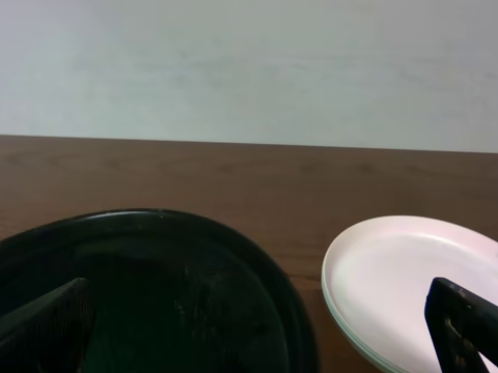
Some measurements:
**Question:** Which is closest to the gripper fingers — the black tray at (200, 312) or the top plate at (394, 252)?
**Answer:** the black tray

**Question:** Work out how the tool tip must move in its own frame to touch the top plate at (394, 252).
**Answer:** right: 14.3 cm, then down: 13.5 cm, then forward: 21.4 cm

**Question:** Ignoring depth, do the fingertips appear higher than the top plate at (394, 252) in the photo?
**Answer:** no

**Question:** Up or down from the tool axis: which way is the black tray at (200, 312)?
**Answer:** down

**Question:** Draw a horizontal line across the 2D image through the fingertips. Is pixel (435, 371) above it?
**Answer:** no

